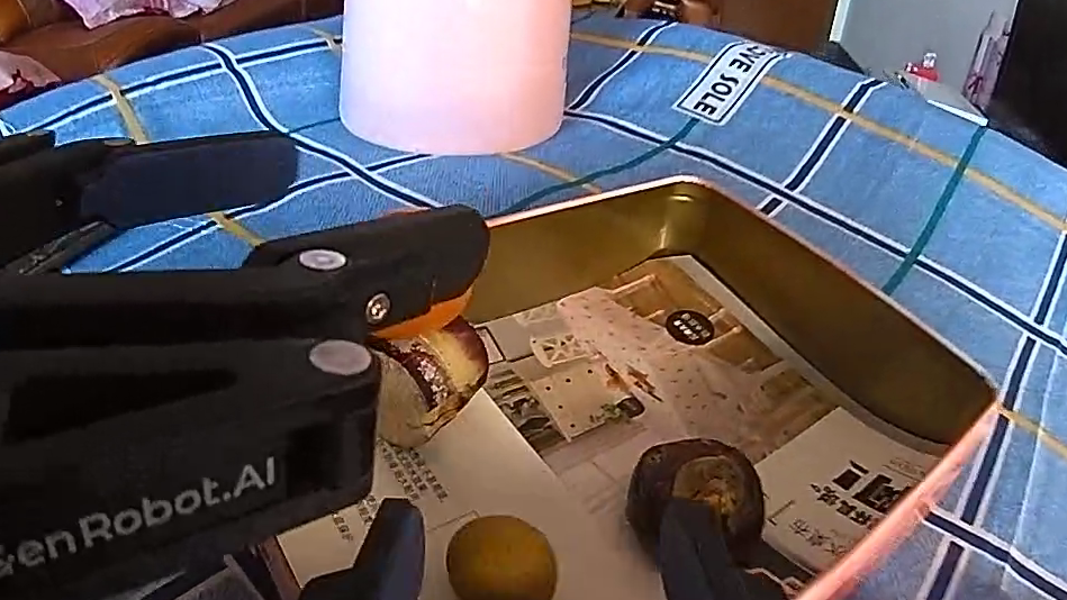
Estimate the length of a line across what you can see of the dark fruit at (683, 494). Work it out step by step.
True span ≈ 3.7 cm
Opposite edges: (628, 486), (764, 507)
Span in the image = √((764 - 628)² + (507 - 486)²) = 138 px
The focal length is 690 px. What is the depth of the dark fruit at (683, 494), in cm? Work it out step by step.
Depth = focal length · true span / span in the image = 690 · 3.7 / 138 = 18.5 cm
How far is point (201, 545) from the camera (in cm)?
6.3
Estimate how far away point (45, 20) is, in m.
1.643
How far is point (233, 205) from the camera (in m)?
0.158
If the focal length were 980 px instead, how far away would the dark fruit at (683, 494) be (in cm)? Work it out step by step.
Depth = focal length · true span / span in the image = 980 · 3.7 / 138 = 26.3 cm
